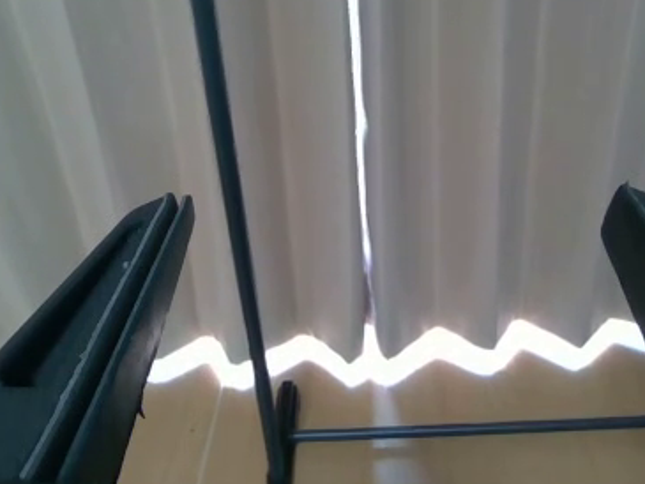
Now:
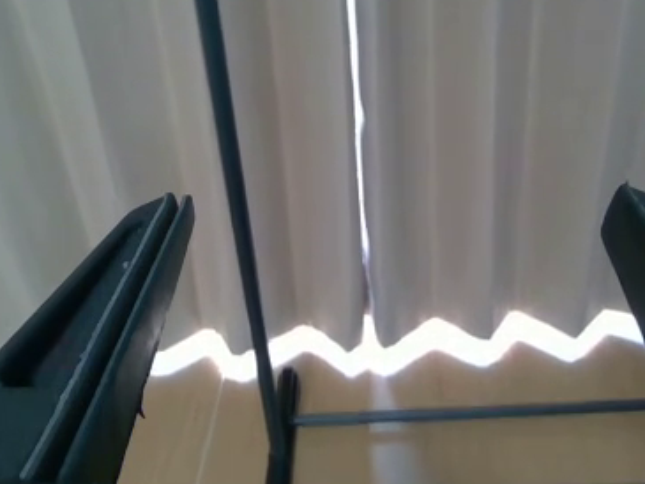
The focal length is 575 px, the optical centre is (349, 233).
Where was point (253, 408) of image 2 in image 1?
[251, 420]
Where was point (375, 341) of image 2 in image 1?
[377, 352]
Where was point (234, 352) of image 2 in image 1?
[232, 361]
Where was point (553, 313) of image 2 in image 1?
[558, 321]
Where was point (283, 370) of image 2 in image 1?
[282, 382]
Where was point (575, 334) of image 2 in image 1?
[580, 343]
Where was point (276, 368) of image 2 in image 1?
[275, 378]
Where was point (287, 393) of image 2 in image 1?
[286, 406]
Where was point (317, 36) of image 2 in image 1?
[318, 39]
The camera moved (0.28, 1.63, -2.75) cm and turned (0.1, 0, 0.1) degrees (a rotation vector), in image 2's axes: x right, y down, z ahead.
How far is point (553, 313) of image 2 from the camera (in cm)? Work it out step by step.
Match in image 1: (558, 321)
Lens distortion: small
With the camera's turn undone = (558, 321) rotated by (-0.1, 0, -0.1) degrees = (558, 322)
Disparity in y = 322 − 313 = 9 px, too small to triangulate
Estimated depth ≈ 115.4 cm
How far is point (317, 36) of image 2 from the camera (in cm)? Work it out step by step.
Match in image 1: (318, 39)
Lens distortion: small
With the camera's turn undone = (318, 39) rotated by (-0.1, 0, -0.1) degrees = (318, 40)
Disparity in y = 40 − 36 = 4 px, too small to triangulate
Estimated depth ≈ 86.9 cm
